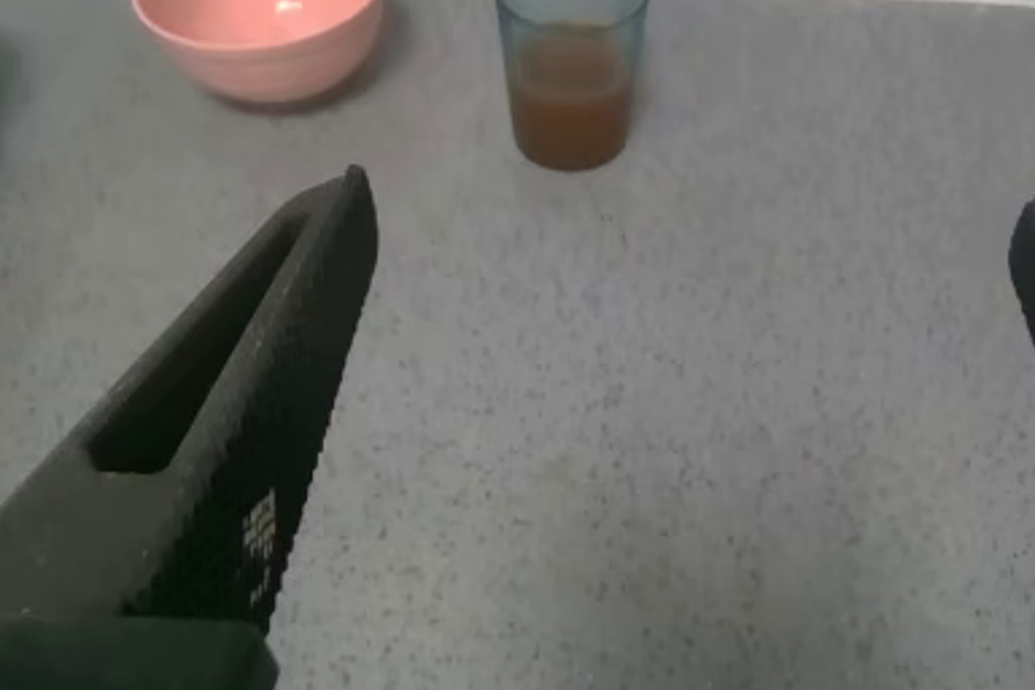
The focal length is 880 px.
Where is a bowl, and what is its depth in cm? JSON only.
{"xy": [262, 4], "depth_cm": 57.6}
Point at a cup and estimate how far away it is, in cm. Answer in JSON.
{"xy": [570, 57], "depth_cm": 46.1}
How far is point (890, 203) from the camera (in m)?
0.53
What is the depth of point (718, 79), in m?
0.60
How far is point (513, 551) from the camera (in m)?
0.38
